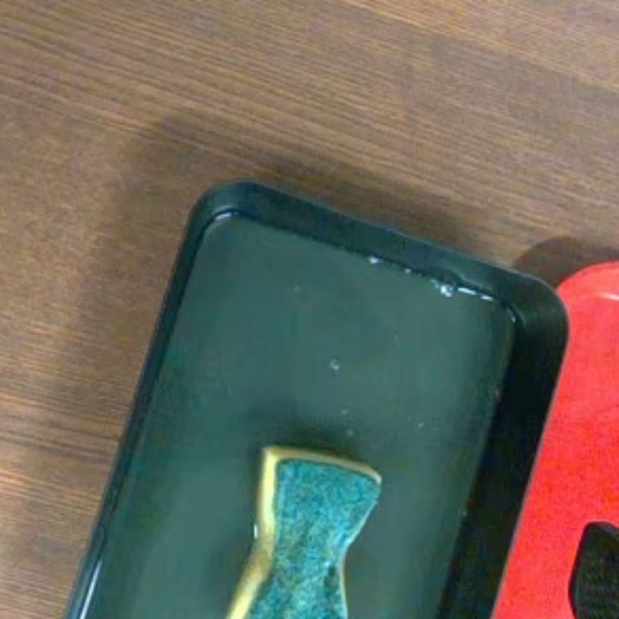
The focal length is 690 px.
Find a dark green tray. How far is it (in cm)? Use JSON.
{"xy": [352, 342], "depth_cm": 35.1}
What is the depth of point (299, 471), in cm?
31.6
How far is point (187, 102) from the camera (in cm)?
35.4
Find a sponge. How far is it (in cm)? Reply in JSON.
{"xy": [314, 488], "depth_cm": 31.6}
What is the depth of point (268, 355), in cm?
34.6
